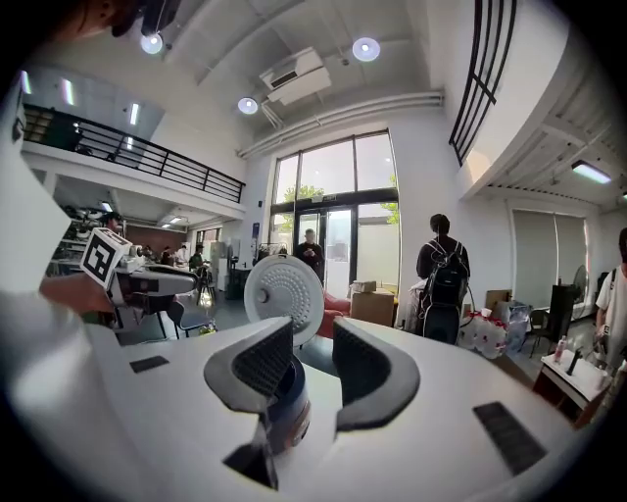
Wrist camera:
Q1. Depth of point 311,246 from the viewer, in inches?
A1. I'd estimate 108.4 in.

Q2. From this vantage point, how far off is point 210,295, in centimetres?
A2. Its depth is about 325.7 cm.

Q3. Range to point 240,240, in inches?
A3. Around 182.1 in.

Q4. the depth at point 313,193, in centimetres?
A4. It's about 384.8 cm away.

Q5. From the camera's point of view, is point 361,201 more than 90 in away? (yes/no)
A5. Yes

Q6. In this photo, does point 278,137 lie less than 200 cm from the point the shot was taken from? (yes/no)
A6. No

